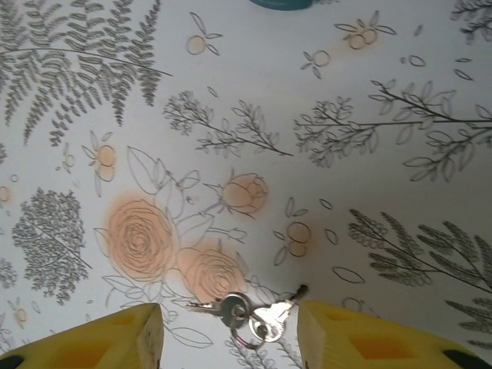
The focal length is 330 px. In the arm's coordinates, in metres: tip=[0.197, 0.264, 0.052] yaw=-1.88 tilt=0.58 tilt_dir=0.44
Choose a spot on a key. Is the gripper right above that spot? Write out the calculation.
Key: at (269, 330)
Spot straight below the gripper: (270, 278)
Error right in the image: about -0.001 m
Error up in the image: about -0.021 m
Image right, in the arm's axes = (cos(yaw), sin(yaw)) = (cos(-1.88), sin(-1.88)) = (-0.304, -0.953)
Image up, in the arm's axes = (-sin(yaw), cos(yaw)) = (0.953, -0.304)
Move = error right * image right + error up * image up = -0.001 * (-0.304, -0.953) + (-0.021) * (0.953, -0.304) = (-0.020, 0.007) m
New position = tip + move = (0.197, 0.264) + (-0.020, 0.007) = (0.177, 0.271) m
Distance to move = sqrt((-0.020)^2 + 0.007^2) = 0.021 m
Lined up (within 0.02 m)? 0.021 >= 0.02, so no
